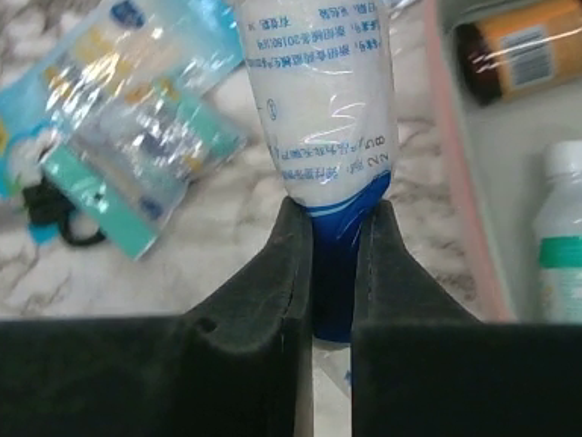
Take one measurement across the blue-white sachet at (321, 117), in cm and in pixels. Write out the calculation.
True size ≈ 2.9 cm
Opposite edges: (265, 130), (392, 101)
Size in pixels = √((392 - 265)² + (130 - 101)²) = 130 px
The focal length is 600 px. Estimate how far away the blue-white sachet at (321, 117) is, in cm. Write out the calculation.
Depth = focal length × true size / size in pixels = 600 × 2.9 / 130 = 13.4 cm
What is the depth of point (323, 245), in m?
0.11
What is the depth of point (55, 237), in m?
0.35
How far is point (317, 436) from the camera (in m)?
0.09
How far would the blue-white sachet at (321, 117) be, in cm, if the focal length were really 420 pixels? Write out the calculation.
Depth = focal length × true size / size in pixels = 420 × 2.9 / 130 = 9.4 cm
